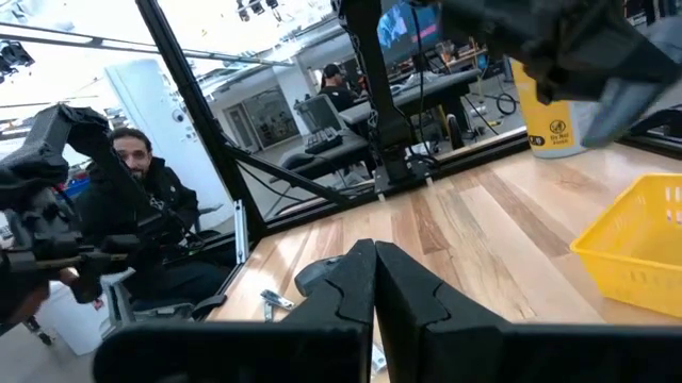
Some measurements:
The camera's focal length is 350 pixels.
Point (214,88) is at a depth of 4.46 metres.
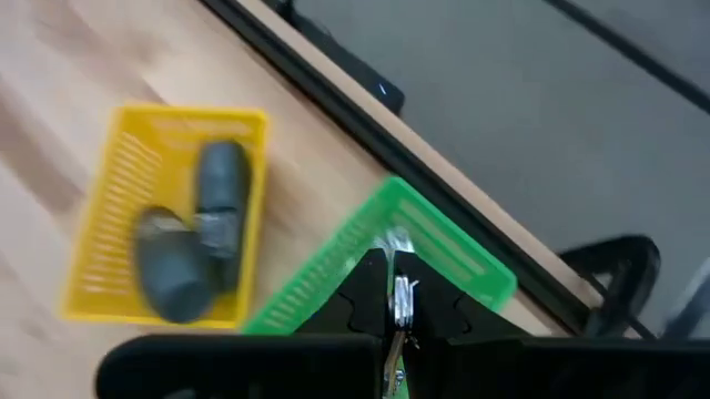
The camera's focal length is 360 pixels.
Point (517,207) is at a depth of 1.22 metres.
